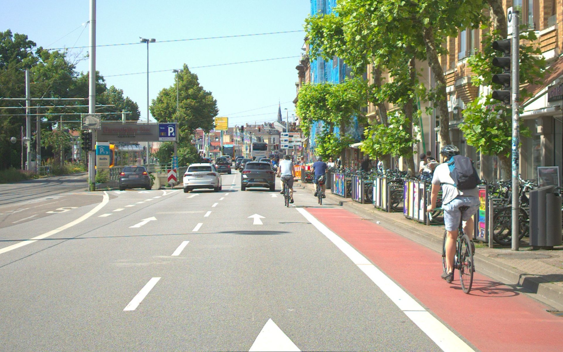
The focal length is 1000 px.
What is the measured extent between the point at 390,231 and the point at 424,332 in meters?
14.1

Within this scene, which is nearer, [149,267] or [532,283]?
[532,283]

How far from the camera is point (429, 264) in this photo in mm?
15451

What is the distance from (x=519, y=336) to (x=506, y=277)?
496 cm

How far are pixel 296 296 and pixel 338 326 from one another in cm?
198

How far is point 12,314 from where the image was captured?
10219 millimetres

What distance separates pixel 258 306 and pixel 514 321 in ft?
8.64

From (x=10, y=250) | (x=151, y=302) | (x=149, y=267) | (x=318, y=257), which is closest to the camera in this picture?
(x=151, y=302)

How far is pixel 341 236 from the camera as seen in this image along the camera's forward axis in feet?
68.3

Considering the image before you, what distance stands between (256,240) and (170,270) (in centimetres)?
528

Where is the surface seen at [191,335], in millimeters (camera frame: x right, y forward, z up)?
(-780, 8839, -1423)

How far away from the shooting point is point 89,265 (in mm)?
15274

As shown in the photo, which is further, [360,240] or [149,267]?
[360,240]

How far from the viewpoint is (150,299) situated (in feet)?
36.7

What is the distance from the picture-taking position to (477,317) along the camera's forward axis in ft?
33.4

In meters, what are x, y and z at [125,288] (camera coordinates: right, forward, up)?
(-1.86, 12.14, -1.39)

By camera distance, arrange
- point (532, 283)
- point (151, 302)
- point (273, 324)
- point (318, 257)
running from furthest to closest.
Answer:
point (318, 257) → point (532, 283) → point (151, 302) → point (273, 324)

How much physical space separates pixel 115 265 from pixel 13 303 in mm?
3932

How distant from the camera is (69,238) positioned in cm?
2097

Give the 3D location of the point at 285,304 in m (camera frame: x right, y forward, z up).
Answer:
(0.06, 10.76, -1.41)

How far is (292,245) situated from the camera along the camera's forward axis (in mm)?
18211

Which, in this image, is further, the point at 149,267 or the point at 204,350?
the point at 149,267

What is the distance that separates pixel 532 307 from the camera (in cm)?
1085
